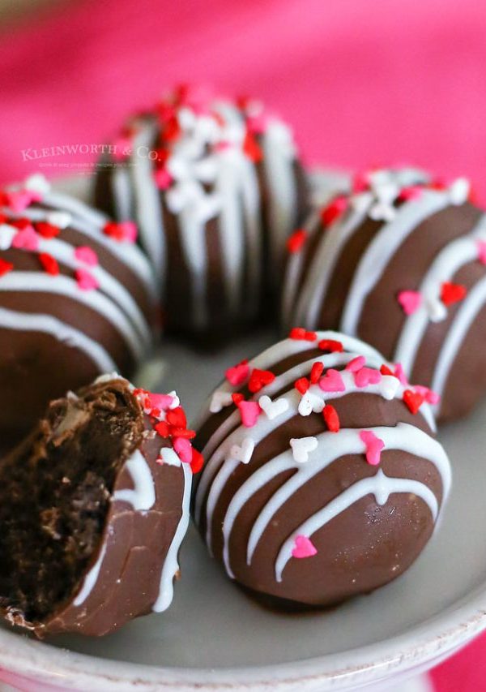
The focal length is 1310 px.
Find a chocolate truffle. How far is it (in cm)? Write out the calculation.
Pixel: (318, 472)
Edge pixels: (306, 603), (330, 333)
Size in the image = √((330 - 306)² + (603 - 333)²) = 271 px
Actual size ≈ 3.9 cm
Distance from the camera = focal length · actual size / size in the image = 1310 · 3.9 / 271 = 18.9 cm
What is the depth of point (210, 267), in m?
0.24
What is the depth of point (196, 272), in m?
0.24
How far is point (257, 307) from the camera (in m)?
0.25
